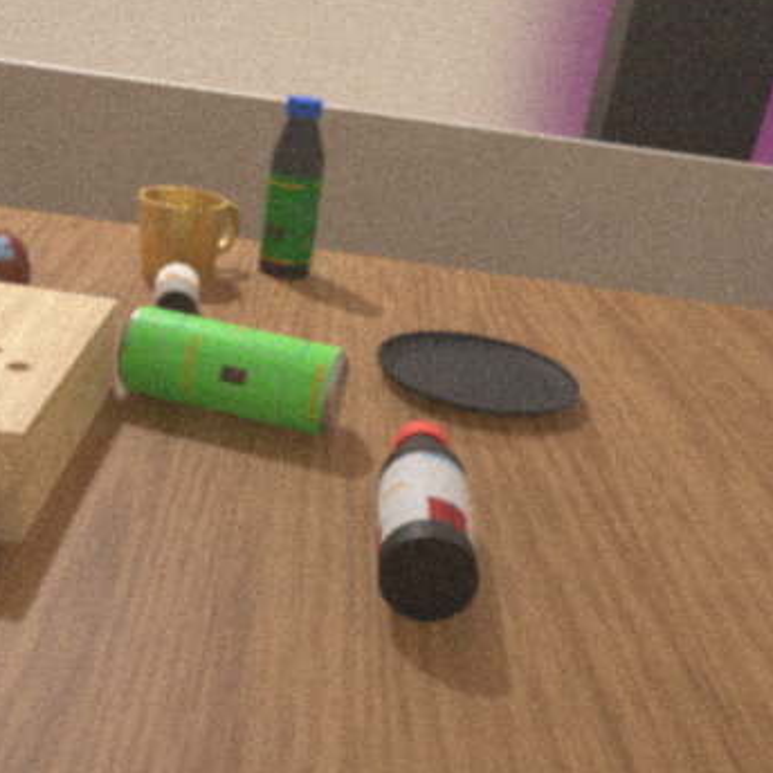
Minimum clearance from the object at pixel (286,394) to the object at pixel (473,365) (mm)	59
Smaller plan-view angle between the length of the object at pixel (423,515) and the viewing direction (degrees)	3
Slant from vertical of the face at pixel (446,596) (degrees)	0
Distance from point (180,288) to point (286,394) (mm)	178
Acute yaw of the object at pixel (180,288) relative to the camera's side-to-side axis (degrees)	80
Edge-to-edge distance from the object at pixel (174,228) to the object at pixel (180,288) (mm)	45
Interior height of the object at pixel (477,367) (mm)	10
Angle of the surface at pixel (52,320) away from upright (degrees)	90
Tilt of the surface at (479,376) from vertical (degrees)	90
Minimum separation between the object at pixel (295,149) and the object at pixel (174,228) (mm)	19
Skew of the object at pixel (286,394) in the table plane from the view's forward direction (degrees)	83
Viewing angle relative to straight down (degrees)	68
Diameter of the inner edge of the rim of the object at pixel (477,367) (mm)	141
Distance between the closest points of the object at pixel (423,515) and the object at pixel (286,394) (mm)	44
